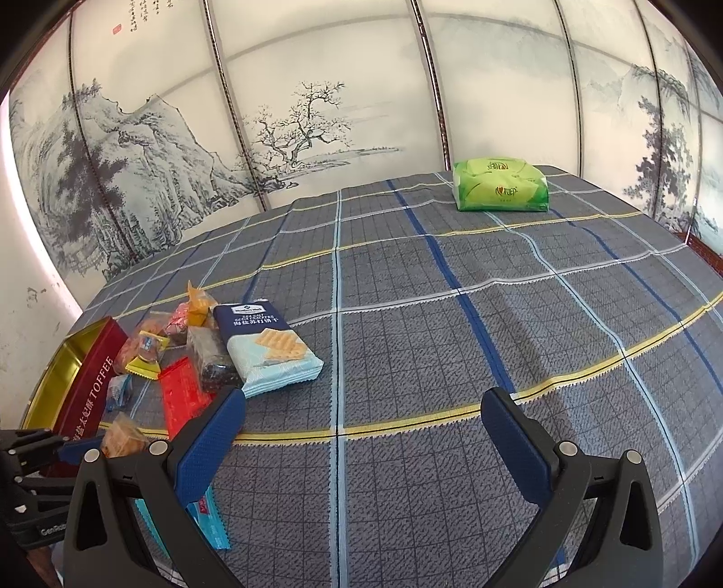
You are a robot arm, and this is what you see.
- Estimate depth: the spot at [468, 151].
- 0.603 metres.
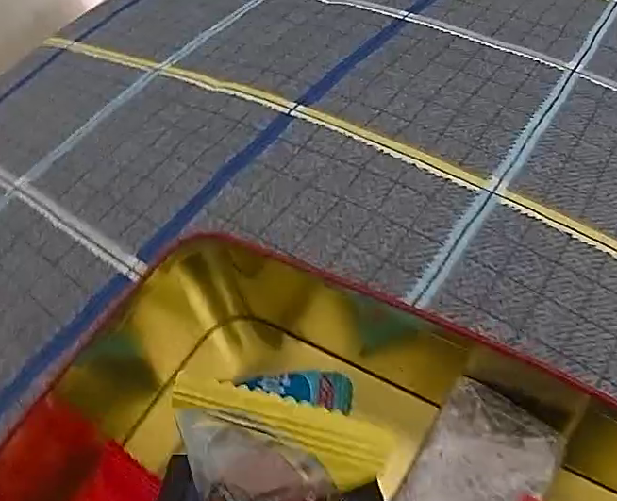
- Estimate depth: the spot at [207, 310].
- 0.181 metres.
